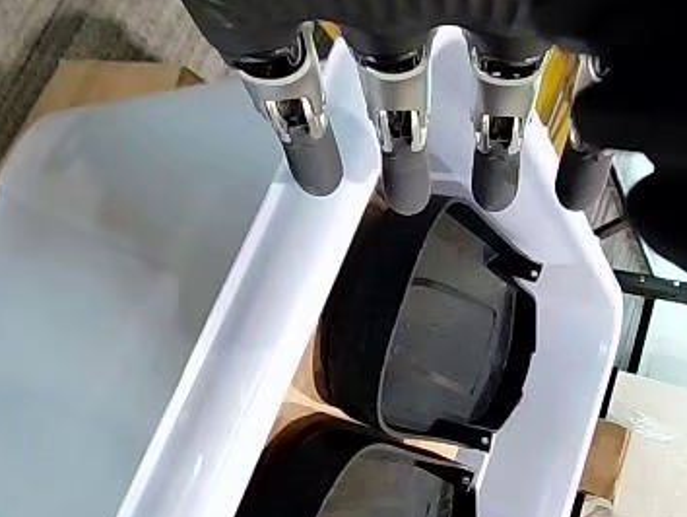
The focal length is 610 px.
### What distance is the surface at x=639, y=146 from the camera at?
That's 61mm.

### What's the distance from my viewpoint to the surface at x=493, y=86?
It's 137mm away.

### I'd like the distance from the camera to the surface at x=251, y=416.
It's roughly 195mm from the lens.

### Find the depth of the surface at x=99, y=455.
Roughly 256mm from the viewpoint.

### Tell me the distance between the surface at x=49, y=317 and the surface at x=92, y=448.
Estimated: 87mm.

